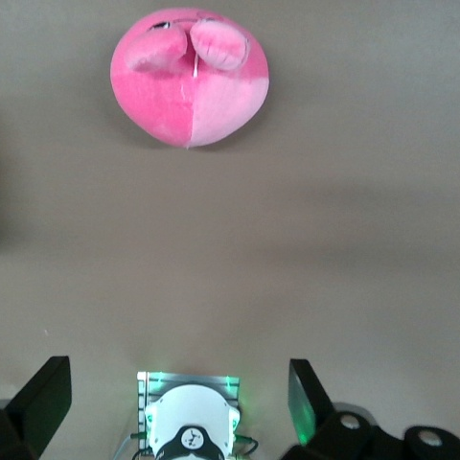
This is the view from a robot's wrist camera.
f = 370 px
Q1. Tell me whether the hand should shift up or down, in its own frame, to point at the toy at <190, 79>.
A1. Shift up.

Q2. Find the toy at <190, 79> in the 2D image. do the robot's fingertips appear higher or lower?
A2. The robot's fingertips are lower in the 2D image.

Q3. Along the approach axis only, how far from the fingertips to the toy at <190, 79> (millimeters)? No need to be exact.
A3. The toy at <190, 79> is 239 millimetres ahead.

